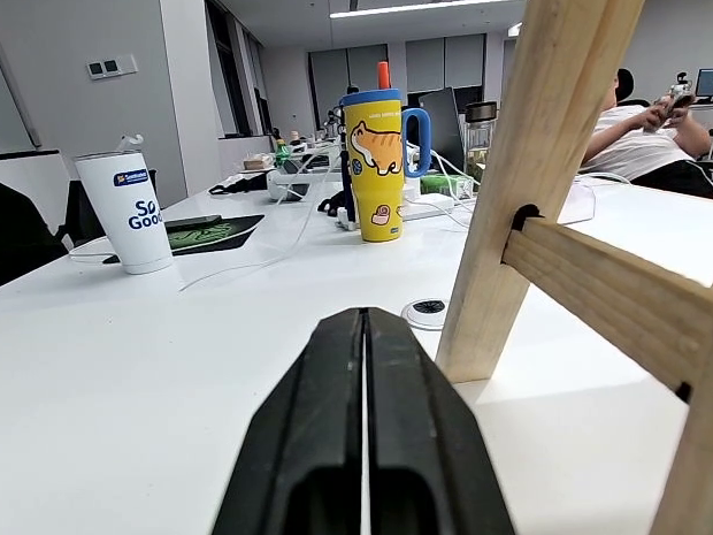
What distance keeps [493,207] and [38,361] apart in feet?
1.280

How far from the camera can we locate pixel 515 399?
201 mm

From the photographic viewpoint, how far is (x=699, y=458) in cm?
6.0

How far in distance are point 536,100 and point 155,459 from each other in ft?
0.826

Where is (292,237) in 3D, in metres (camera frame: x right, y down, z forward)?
(-0.114, -0.052, 0.626)

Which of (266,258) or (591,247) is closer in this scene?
(591,247)

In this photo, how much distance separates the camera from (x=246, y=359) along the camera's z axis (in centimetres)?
27.3

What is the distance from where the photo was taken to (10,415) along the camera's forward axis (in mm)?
238

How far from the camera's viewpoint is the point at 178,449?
0.195 m

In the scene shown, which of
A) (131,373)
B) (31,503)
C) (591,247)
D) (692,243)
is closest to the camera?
(591,247)

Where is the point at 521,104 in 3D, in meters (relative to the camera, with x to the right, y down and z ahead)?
(0.061, -0.060, 0.134)

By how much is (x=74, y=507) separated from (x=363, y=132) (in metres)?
0.473

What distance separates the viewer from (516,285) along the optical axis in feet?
0.584

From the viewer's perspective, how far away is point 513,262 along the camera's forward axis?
6.21 inches

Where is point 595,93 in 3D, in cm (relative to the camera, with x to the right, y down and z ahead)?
(8.7, -6.3, 13.1)

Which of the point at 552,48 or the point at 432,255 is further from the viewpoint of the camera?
the point at 432,255

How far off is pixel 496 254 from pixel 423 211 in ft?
1.656

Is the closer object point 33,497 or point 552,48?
point 552,48

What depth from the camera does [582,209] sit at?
526 mm

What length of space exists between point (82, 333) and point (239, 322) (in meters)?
0.163

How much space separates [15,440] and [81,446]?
0.172 feet

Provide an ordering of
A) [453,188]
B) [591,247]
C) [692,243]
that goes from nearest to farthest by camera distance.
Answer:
1. [591,247]
2. [692,243]
3. [453,188]

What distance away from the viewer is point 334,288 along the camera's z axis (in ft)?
1.278
